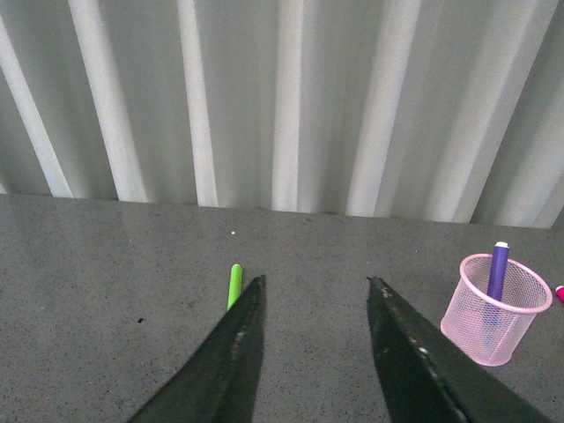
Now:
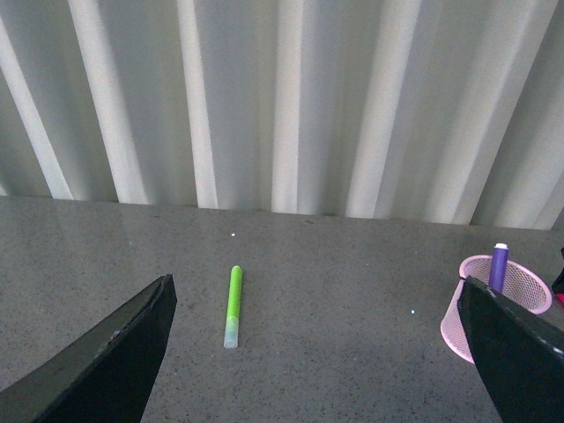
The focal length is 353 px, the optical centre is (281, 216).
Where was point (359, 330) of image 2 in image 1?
[359, 329]
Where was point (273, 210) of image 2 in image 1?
[273, 208]
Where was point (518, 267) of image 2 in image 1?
[518, 266]
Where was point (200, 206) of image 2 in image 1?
[200, 204]
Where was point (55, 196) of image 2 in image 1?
[54, 195]
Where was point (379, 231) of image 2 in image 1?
[379, 229]
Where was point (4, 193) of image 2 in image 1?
[4, 191]
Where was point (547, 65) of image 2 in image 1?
[548, 63]
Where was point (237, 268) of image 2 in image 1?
[237, 266]
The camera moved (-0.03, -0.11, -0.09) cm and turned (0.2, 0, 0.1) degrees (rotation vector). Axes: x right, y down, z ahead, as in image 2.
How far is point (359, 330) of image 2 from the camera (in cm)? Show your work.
Same point in image 1: (359, 329)
Lens distortion: small
With the camera's turn undone = (359, 329) rotated by (-0.2, 0, -0.1) degrees = (359, 330)
Disparity in x = 359 - 359 = 0 px, too small to triangulate
Estimated depth ≈ 44.3 cm
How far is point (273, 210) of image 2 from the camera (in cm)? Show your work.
Same point in image 1: (273, 208)
Lens distortion: small
With the camera's turn undone = (273, 208) rotated by (-0.2, 0, -0.1) degrees = (273, 209)
Disparity in y = 209 - 210 = -1 px, too small to triangulate
Estimated depth ≈ 70.0 cm
